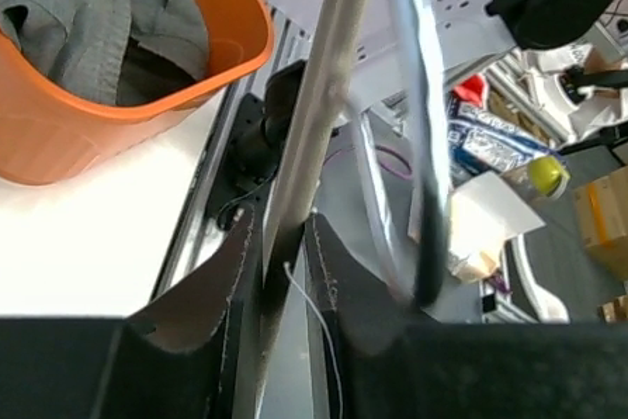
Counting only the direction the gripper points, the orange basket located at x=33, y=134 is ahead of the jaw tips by 18.6 cm.
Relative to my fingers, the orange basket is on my left.
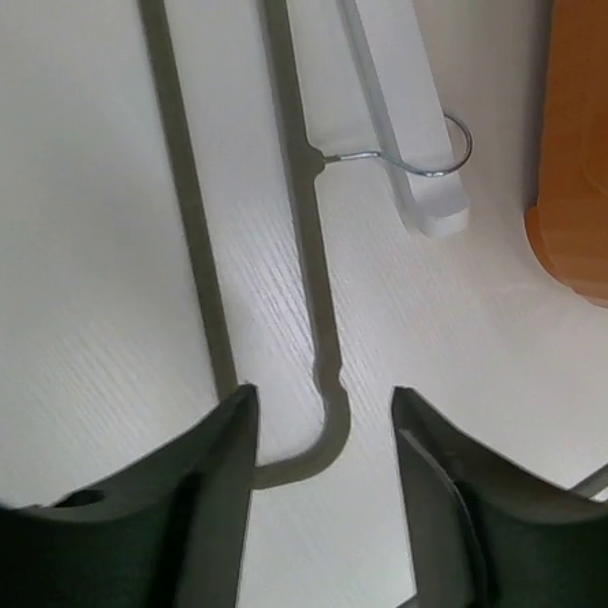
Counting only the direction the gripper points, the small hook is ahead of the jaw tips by 17.7 cm.
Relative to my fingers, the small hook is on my right.
